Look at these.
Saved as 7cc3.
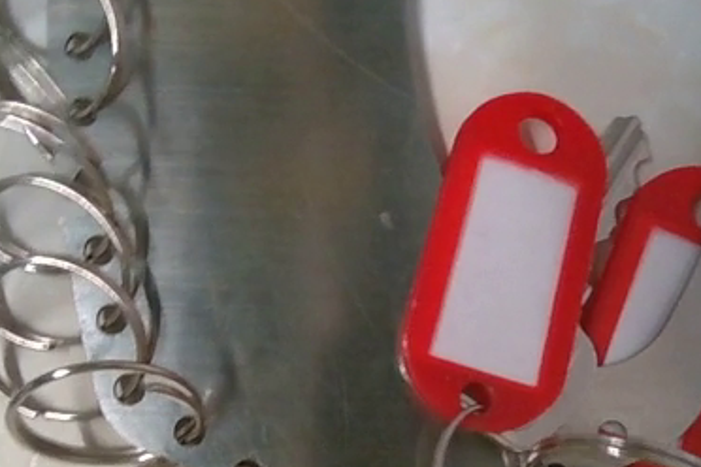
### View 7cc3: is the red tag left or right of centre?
Right

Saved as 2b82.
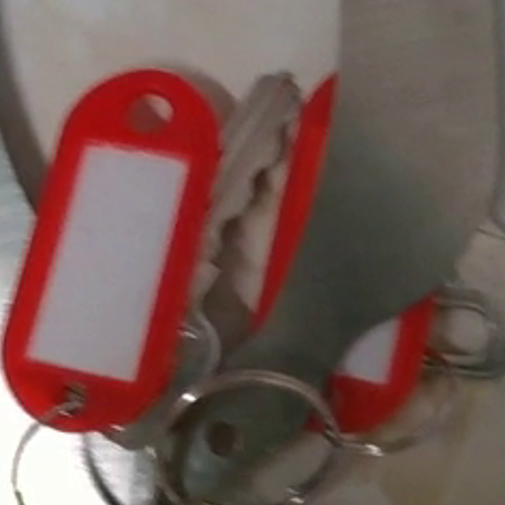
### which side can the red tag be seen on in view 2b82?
Left

